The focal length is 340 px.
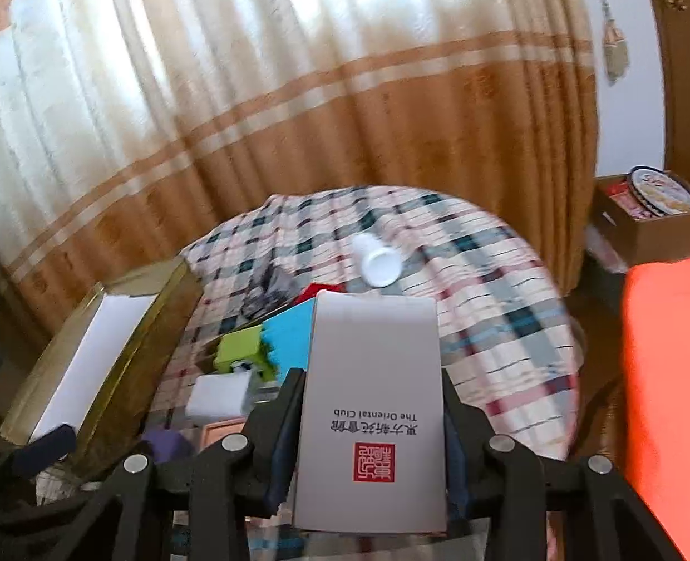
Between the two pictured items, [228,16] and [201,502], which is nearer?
[201,502]

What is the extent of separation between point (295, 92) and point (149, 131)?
1.193ft

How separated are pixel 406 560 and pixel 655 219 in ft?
2.861

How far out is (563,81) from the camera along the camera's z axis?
53.6 cm

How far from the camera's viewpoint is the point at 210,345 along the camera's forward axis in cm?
28.4

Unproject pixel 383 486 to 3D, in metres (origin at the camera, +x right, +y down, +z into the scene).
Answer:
(0.010, 0.056, 0.081)

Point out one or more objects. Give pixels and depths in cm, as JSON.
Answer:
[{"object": "gold tray", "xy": [98, 351], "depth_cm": 34.6}, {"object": "checked tablecloth", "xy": [495, 351], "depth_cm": 19.3}, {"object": "grey carton", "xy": [372, 406], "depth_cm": 9.6}]

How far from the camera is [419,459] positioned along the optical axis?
0.086 metres

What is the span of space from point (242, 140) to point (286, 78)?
0.502 feet

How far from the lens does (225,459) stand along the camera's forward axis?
0.070m

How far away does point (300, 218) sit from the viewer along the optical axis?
0.461 m

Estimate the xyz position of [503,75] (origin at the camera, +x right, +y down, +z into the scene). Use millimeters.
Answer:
(324, -432, 566)

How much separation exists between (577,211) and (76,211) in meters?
1.252

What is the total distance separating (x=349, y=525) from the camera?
7.5cm

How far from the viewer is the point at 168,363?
0.310 metres

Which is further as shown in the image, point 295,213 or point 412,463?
point 295,213

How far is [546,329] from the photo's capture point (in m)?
0.190
